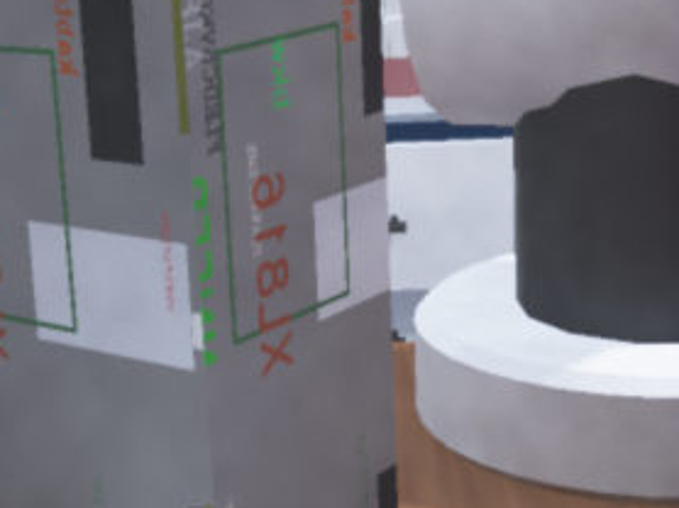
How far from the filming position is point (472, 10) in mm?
452

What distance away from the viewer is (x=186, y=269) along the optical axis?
297 millimetres

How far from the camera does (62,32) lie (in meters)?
0.301

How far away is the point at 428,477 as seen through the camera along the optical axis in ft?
1.559

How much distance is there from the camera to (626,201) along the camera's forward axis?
460mm

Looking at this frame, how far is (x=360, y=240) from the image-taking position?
1.100 ft

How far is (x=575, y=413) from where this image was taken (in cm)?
44.9

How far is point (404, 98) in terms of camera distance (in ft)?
5.558

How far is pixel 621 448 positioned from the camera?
0.447 m
